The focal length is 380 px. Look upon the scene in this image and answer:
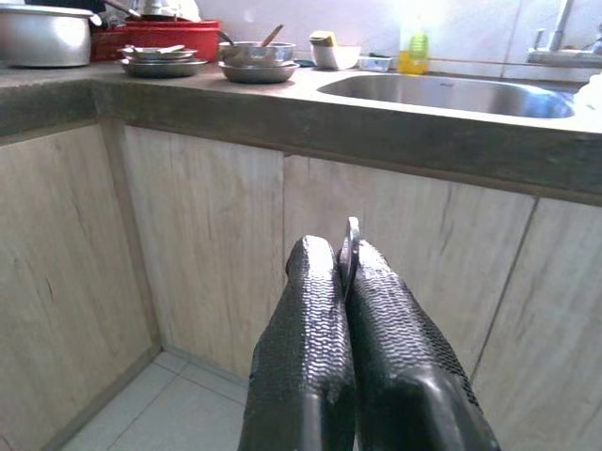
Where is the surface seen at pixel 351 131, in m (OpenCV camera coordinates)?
(0.073, -0.135, 0.570)

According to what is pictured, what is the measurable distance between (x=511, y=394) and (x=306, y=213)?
48.0 cm

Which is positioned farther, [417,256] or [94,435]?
[94,435]

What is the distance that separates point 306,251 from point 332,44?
3.238 feet

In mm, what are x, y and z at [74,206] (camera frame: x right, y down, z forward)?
(-469, -32, 788)

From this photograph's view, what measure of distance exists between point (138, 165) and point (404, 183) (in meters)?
0.584

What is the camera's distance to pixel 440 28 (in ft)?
3.117

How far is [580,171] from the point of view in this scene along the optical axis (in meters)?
0.465

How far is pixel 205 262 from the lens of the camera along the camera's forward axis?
2.920 feet

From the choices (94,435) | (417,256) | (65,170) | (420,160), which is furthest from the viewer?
(94,435)

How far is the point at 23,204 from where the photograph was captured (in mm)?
695

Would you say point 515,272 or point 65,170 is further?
point 65,170

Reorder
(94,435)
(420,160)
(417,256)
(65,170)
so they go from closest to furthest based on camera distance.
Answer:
(420,160), (417,256), (65,170), (94,435)

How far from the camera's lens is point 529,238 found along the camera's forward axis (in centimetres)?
53.8

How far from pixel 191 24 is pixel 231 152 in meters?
0.501

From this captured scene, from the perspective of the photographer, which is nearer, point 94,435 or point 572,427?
point 572,427

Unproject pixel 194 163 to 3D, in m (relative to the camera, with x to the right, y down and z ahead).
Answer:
(-0.216, -0.117, 0.766)

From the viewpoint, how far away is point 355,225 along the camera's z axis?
88mm

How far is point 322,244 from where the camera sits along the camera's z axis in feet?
0.294

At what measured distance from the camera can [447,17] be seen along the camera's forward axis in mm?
934

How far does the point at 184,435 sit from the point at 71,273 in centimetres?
46.4

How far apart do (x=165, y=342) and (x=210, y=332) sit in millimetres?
221

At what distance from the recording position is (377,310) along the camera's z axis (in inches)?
2.70
